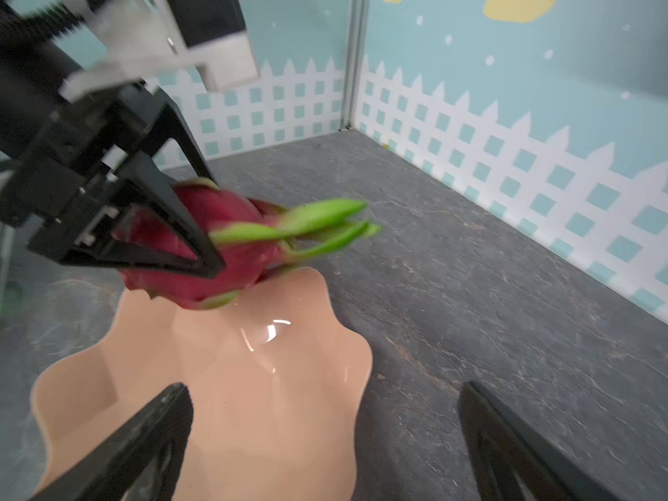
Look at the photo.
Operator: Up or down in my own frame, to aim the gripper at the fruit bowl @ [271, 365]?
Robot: down
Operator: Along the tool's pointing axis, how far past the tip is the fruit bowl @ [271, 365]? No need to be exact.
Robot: roughly 14 cm
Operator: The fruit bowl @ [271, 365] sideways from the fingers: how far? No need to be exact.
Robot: left 5 cm
